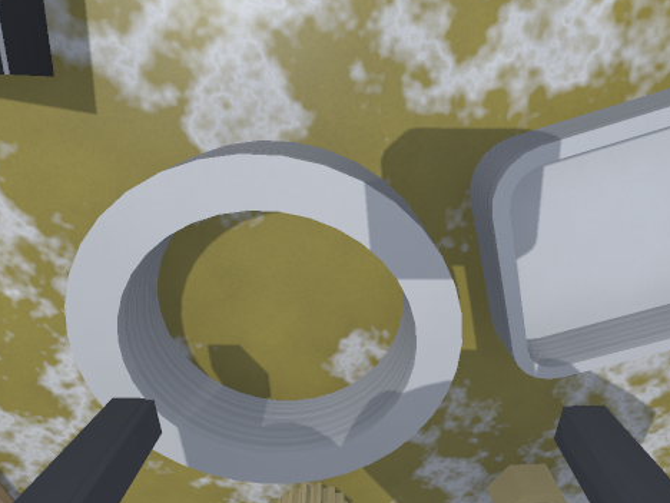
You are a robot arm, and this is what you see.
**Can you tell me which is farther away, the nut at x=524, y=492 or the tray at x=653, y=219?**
nut

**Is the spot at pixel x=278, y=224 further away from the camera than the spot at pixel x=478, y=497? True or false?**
false

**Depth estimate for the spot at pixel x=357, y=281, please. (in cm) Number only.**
12.1

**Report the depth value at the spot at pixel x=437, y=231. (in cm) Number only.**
11.5

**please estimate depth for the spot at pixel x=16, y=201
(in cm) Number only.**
11.3

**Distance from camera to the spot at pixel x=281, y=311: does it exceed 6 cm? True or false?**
true

